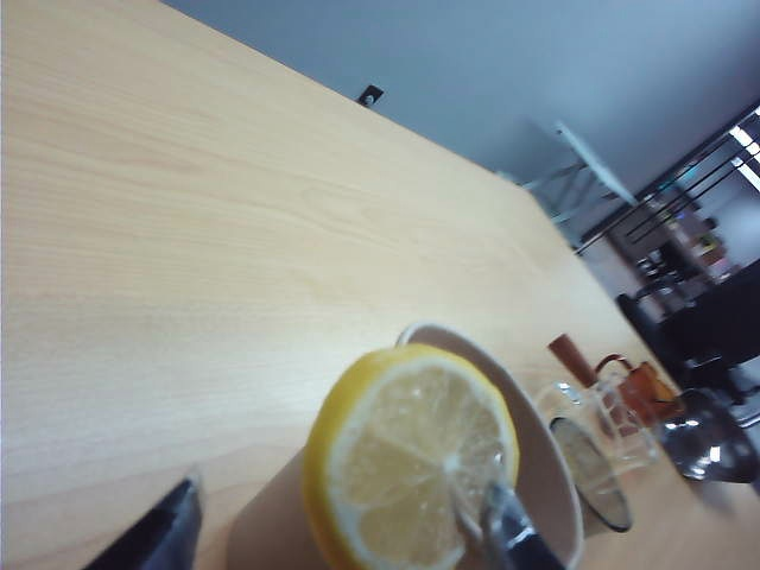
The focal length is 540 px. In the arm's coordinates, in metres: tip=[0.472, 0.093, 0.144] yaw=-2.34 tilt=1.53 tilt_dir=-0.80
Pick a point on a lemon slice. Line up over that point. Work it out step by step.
Lemon slice: pixel (410, 464)
Spot straight below the gripper: (319, 518)
Offset right in the picture ~ 0.015 m
Offset up in the picture ~ 0.015 m
Picture right, in the arm's axes = (cos(yaw), sin(yaw)) = (cos(-2.34), sin(-2.34)) = (-0.696, -0.718)
Picture up, in the arm's axes = (-sin(yaw), cos(yaw)) = (0.718, -0.696)
Move = offset right * picture right + offset up * picture up = 0.015 * (-0.696, -0.718) + 0.015 * (0.718, -0.696) = (0.000, -0.021) m
New position = tip + move = (0.472, 0.093) + (0.000, -0.021) = (0.472, 0.072) m
Distance to move = sqrt(0.000**2 + (-0.021)**2) = 0.021 m
Lined up to begin with (within 0.02 m)? 0.021 >= 0.02, so no
